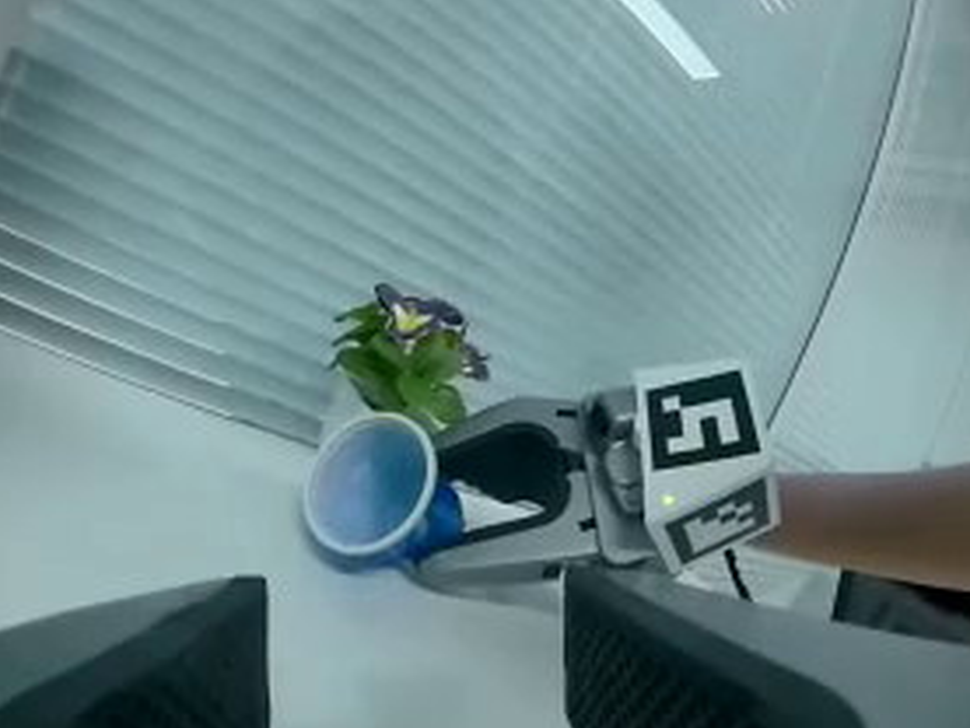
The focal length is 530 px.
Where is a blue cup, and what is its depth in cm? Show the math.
Location: (379, 505)
Edges: (344, 426), (403, 561)
Size in the image = √((403 − 344)² + (561 − 426)²) = 147 px
Actual size ≈ 7.7 cm
Depth = focal length × actual size ÷ size in the image = 530 × 7.7 ÷ 147 = 27.8 cm
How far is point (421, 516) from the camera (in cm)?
25.8
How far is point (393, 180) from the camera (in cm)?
40.6
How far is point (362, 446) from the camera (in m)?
0.28
